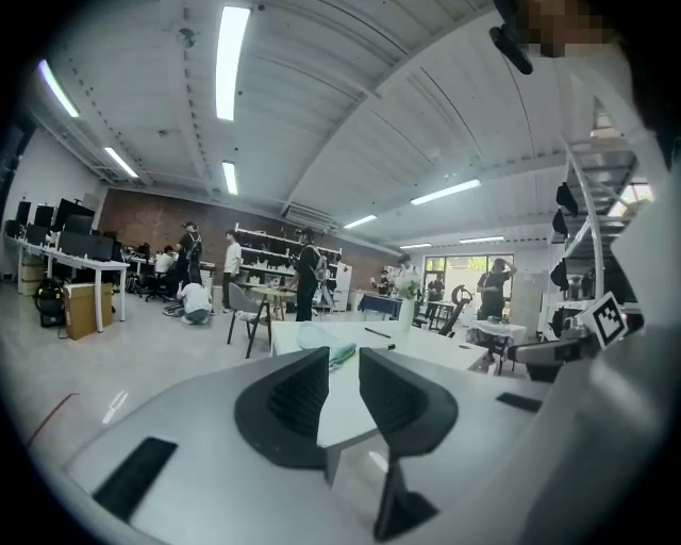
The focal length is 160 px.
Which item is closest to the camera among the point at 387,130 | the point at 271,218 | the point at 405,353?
the point at 405,353

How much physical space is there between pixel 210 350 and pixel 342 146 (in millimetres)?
3162

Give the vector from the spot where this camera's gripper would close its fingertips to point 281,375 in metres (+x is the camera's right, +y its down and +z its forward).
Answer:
(-0.038, -0.003, -0.043)

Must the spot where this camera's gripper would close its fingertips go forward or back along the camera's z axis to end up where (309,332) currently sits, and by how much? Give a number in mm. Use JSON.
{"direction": "forward", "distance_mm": 371}

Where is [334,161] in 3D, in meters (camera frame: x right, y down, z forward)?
(-0.154, -1.836, 2.357)

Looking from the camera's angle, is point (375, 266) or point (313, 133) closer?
point (313, 133)

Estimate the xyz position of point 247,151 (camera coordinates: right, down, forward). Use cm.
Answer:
(-163.8, -204.3, 211.0)

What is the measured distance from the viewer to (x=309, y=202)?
3982mm

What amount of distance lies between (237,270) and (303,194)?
7.696 feet

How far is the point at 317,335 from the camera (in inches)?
18.64

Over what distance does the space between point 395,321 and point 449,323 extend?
0.511 metres

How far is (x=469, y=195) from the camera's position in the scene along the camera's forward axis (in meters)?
2.457

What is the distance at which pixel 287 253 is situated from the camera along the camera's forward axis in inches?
163.48

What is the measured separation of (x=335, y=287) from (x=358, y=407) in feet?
15.343

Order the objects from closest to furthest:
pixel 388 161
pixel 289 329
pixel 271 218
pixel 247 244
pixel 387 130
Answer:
pixel 289 329 → pixel 387 130 → pixel 388 161 → pixel 247 244 → pixel 271 218

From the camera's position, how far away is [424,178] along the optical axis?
2.397 m

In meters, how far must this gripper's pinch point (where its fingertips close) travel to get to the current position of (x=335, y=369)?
0.324

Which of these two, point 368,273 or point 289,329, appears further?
point 368,273

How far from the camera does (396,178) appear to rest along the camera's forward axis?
8.426ft

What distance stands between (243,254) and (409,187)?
162.34 inches

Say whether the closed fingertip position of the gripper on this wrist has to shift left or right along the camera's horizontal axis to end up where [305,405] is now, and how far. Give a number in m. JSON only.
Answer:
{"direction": "left", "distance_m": 0.029}

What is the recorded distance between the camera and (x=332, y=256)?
4896 mm

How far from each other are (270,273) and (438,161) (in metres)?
4.259

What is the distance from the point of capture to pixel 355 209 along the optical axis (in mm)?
4093

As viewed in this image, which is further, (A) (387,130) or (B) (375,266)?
(B) (375,266)

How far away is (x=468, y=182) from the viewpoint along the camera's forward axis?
5.750ft

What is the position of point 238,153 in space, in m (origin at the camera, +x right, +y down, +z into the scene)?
(-1.832, -2.063, 2.134)
